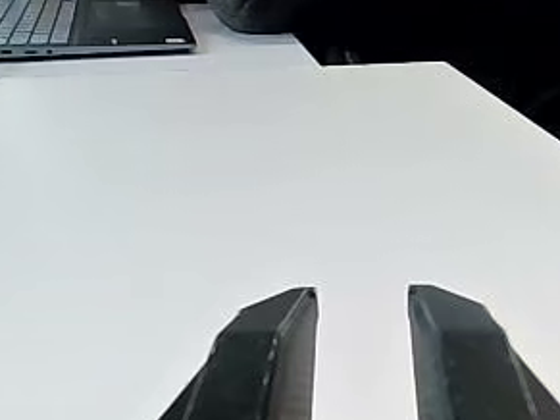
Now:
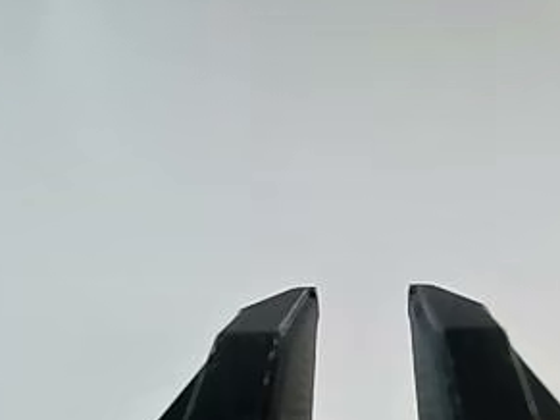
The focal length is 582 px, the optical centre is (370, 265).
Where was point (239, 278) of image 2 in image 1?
out of view
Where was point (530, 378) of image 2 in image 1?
on the gripper
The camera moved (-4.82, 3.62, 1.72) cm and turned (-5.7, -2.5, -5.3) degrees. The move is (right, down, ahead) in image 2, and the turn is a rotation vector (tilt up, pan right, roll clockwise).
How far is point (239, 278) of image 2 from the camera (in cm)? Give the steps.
Match in image 1: out of view, so can't triangulate
Estimated depth ≈ 20.2 cm
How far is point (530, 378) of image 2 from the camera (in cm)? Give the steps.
Match in image 1: it moves with the camera, so can't triangulate
Estimated depth ≈ 7.0 cm
